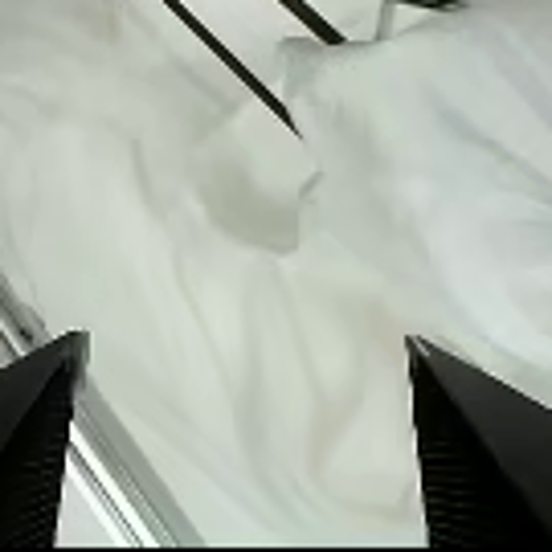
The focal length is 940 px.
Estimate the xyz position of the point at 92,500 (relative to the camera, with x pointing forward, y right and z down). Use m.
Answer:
(0.507, -0.100, 0.122)

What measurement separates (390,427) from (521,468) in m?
0.334

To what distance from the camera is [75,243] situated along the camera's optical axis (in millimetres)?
482

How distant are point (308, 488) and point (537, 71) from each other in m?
0.229

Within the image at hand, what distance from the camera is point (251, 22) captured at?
0.443 m

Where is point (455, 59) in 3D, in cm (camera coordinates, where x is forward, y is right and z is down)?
(39.4, 7.5, -9.1)

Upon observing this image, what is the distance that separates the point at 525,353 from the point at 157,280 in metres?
0.182

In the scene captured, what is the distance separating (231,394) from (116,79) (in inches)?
6.64

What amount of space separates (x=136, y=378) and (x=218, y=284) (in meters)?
0.069

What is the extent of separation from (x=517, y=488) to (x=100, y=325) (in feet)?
1.239

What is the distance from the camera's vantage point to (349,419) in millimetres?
465

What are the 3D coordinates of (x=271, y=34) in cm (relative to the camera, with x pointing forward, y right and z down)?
(44.1, -0.2, -11.4)

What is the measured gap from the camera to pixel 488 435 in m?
0.141

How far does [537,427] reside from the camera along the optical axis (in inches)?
5.37

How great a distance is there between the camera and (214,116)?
1.491 feet

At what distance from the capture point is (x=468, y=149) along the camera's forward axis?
1.306 ft

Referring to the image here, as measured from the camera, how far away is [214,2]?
0.445 metres

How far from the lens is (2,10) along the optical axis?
0.468 m
